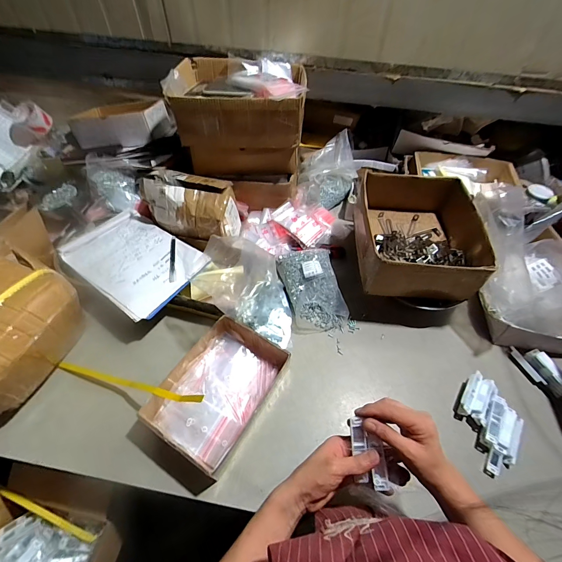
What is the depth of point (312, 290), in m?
0.71
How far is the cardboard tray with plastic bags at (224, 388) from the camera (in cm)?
60.6
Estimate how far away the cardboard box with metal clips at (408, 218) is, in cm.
73.5
